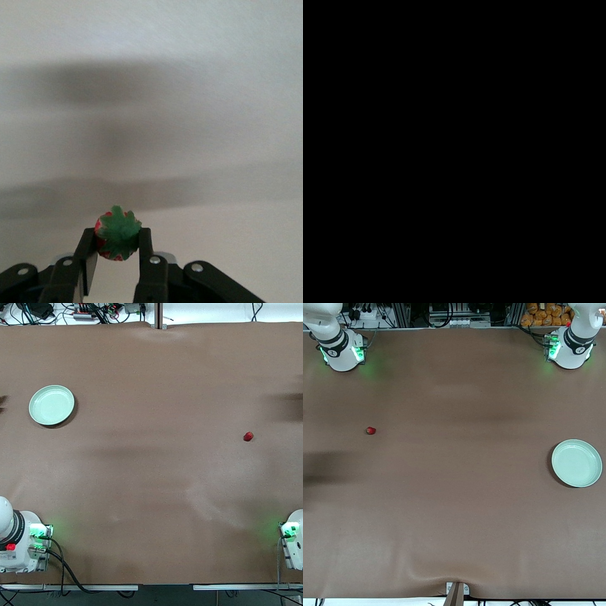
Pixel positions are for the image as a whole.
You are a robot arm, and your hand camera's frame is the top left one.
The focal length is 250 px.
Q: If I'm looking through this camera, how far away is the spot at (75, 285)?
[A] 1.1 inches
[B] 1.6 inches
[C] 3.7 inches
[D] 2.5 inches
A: C
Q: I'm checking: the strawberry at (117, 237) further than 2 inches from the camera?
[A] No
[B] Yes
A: B
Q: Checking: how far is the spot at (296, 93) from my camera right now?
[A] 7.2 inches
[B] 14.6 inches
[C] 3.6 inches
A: A
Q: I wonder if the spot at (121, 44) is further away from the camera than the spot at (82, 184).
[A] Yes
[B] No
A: B
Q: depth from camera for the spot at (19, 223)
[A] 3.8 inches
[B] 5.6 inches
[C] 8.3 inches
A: C
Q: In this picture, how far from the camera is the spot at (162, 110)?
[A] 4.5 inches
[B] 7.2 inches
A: B
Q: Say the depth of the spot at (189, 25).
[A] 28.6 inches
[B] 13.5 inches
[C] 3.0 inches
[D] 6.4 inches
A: D
